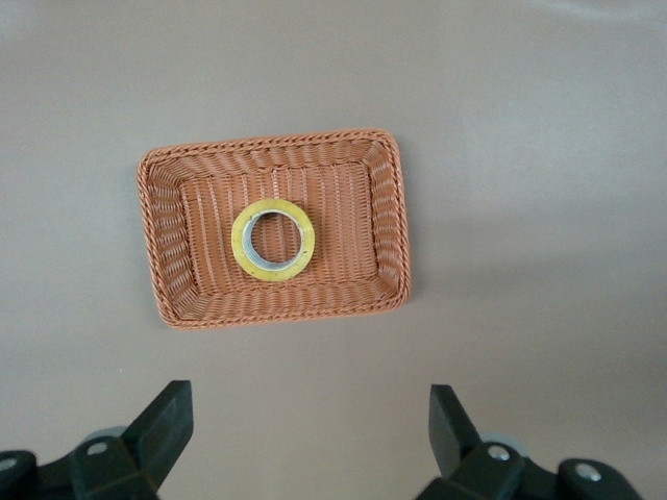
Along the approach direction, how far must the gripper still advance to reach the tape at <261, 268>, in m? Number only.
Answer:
0.383
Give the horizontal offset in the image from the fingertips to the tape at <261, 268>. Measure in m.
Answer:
0.092 to the left
